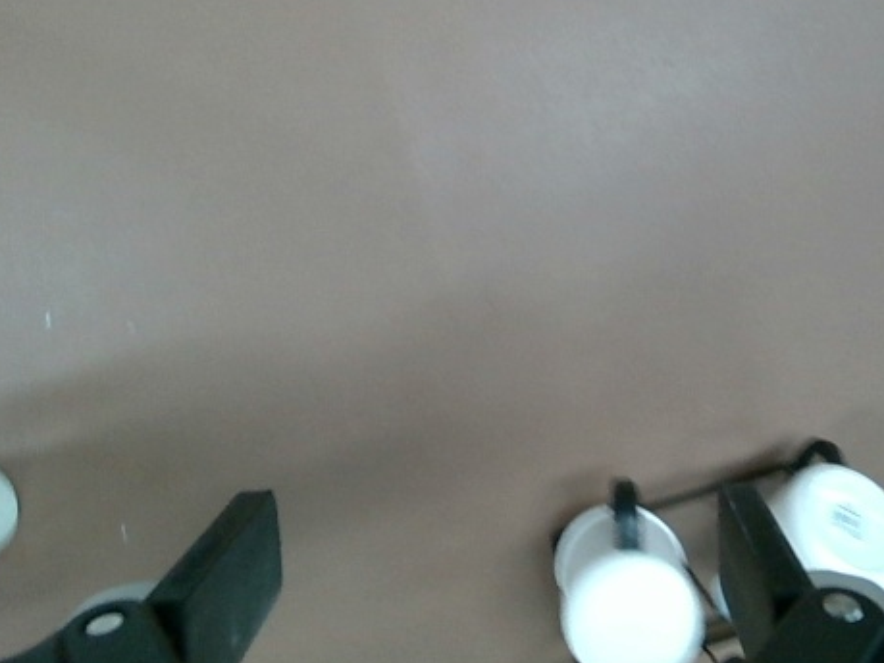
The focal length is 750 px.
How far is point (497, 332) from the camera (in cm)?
60.8
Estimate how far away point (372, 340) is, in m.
0.604
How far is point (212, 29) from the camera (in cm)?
58.3
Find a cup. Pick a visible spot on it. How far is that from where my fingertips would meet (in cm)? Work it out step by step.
Where the fingertips would meet: pixel (500, 500), depth ≈ 16.4 cm
Cup: pixel (632, 611), depth ≈ 47.0 cm
Forward = object depth − fingertip depth = 47.0 − 16.4 = 30.6 cm
Right of the fingertips ≈ 6.3 cm
Down from the fingertips ≈ 18.3 cm
Total distance = √(forward² + right² + down²) = √(30.6² + 6.3² + 18.3²) = 36.2 cm
